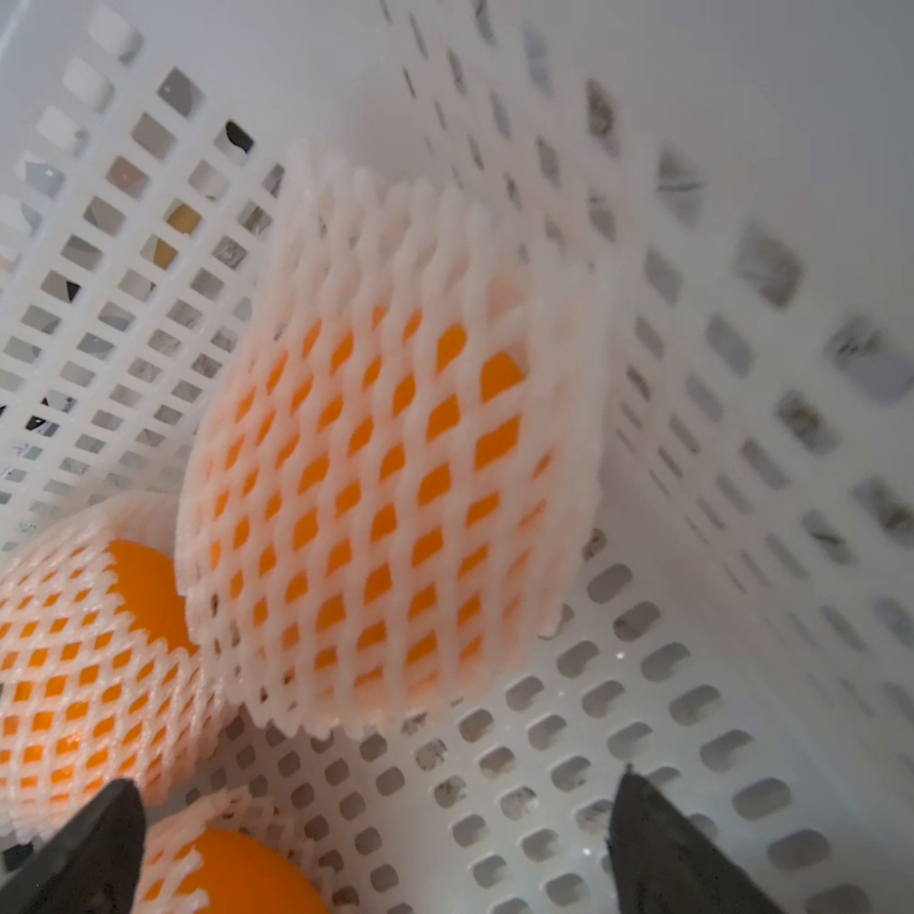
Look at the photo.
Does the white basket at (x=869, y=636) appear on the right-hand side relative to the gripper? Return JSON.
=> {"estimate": true}
